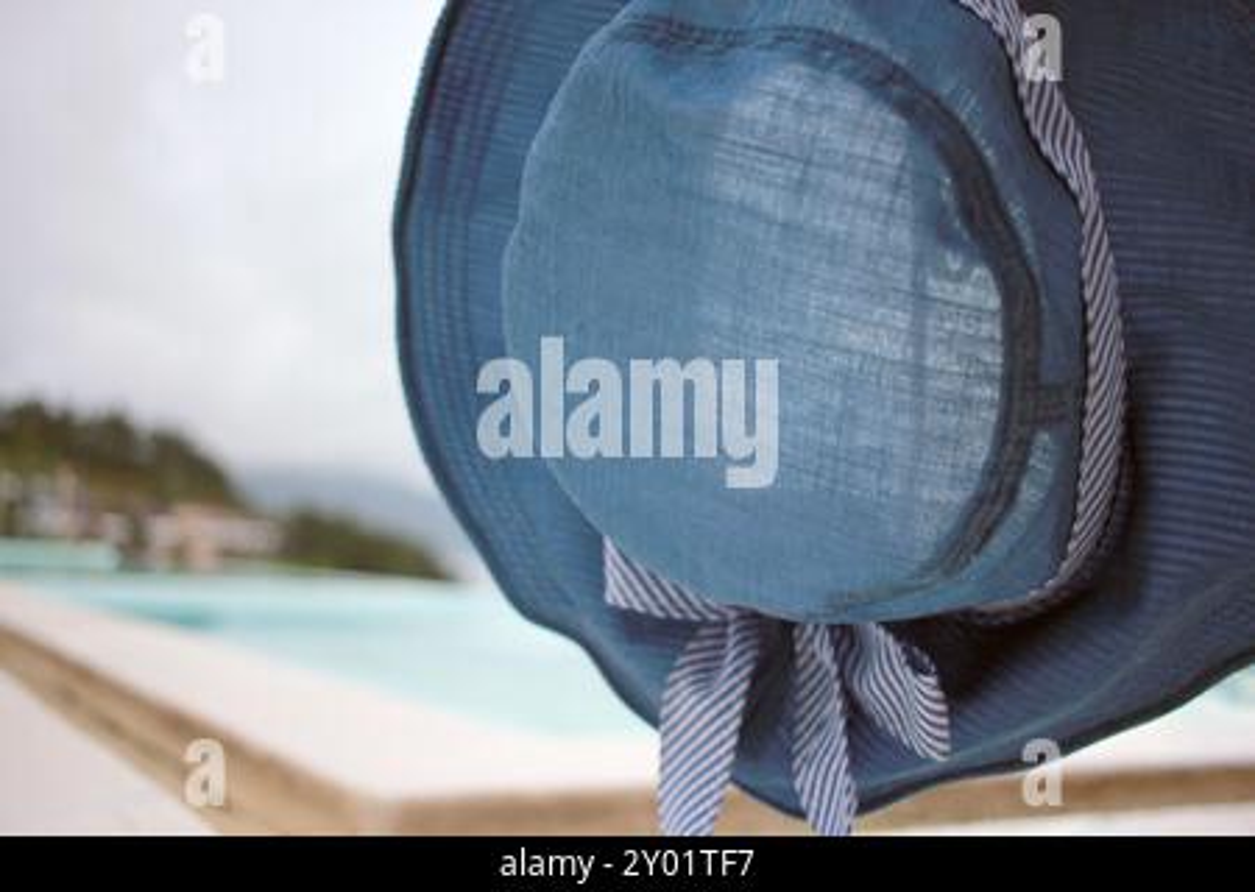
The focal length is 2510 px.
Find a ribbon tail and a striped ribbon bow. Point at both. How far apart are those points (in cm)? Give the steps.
Ribbon tail: at (704, 723), depth: about 80.5 cm
Striped ribbon bow: at (815, 701), depth: about 81.7 cm
Offset in the image plane: about 3.7 cm
Depth offset = 81.7 - 80.5 = 1.2 cm
Straight-line distance = sqrt(offset in the image plane^2 + depth offset^2) = sqrt(3.7^2 + 1.2^2) = 3.9 cm
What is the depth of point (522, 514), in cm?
88.2
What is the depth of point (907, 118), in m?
0.675
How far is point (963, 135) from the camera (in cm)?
67.4
